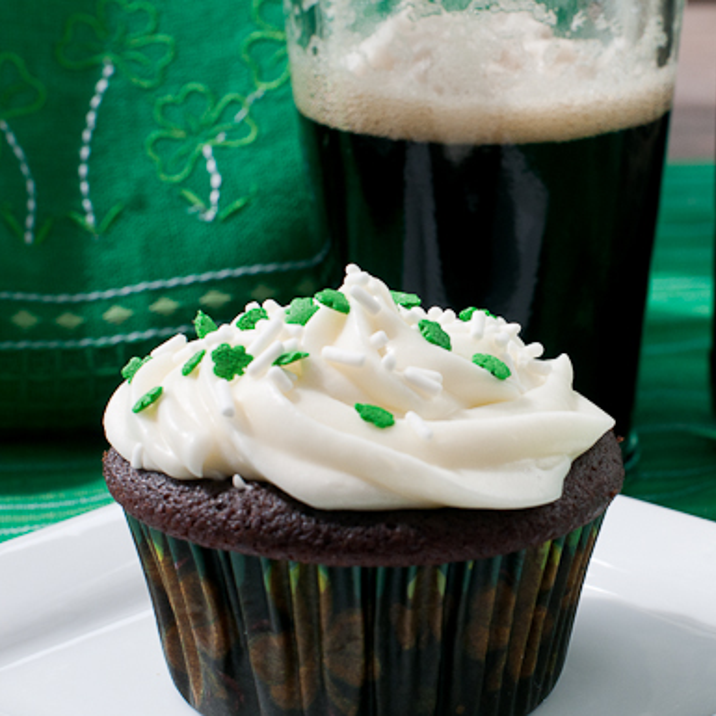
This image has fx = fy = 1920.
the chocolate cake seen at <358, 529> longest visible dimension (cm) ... 7.0
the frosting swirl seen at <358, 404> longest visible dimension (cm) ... 7.3
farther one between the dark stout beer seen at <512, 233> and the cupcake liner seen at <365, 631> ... dark stout beer
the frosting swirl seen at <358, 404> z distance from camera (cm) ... 27.7
